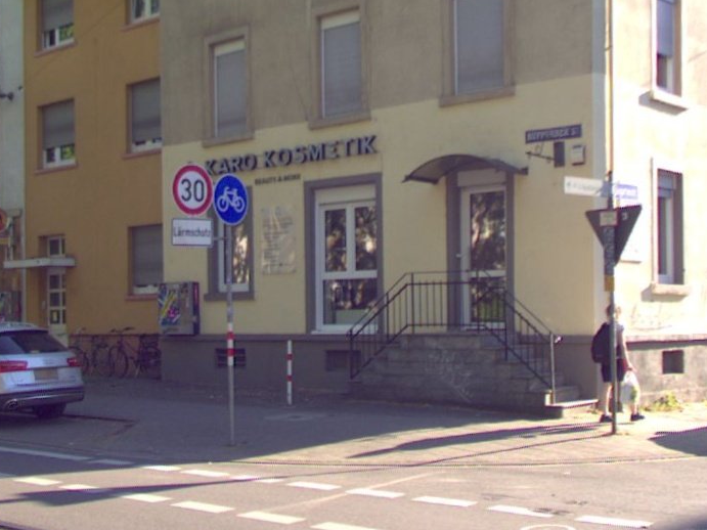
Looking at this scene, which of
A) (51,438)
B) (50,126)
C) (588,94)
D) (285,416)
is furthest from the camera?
(50,126)

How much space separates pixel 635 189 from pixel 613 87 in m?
2.63

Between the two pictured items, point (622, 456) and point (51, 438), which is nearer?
point (622, 456)

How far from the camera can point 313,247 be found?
18.4 m

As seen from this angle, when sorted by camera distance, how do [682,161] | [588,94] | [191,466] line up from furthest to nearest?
[682,161] > [588,94] > [191,466]

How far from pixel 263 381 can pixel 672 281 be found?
23.8ft

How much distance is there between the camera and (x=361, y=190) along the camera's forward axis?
58.9ft

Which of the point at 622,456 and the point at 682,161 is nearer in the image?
the point at 622,456

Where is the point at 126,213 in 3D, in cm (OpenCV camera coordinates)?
(-506, -111, 2233)

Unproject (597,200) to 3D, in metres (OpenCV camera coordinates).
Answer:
(3.51, -0.91, 15.43)

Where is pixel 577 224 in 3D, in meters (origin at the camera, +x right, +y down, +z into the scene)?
(3.26, -0.57, 15.48)

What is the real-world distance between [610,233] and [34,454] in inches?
296

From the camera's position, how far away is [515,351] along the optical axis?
15291 mm

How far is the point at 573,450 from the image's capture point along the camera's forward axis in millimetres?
11616

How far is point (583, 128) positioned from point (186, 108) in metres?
8.21

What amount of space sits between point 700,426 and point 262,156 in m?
9.06

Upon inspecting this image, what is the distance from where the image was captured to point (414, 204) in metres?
17.1

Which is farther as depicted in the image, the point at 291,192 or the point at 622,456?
the point at 291,192

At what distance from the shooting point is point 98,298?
22.8 metres

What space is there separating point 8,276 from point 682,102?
52.5 ft

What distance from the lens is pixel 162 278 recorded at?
71.8 ft

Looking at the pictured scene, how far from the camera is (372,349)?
17500 mm

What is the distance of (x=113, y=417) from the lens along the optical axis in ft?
48.6
